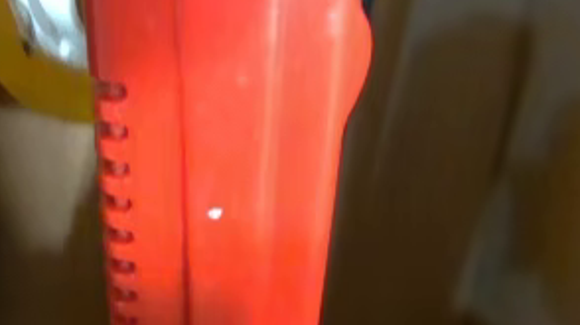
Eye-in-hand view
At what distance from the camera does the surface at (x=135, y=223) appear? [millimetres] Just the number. 61
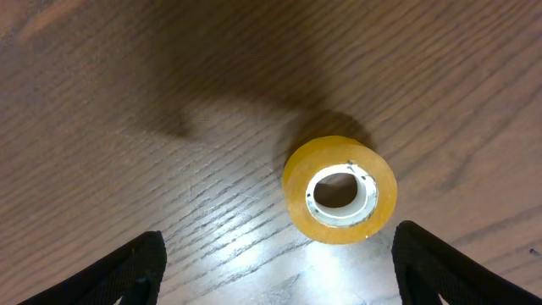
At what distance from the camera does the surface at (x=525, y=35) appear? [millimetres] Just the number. 138
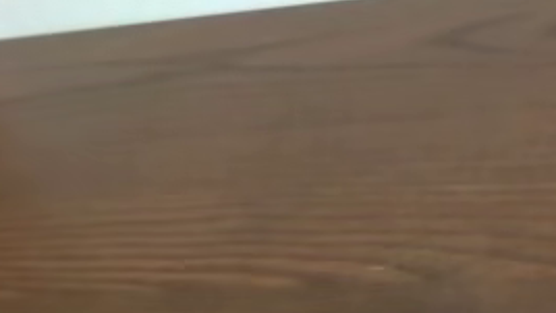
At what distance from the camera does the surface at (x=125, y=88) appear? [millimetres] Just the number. 568
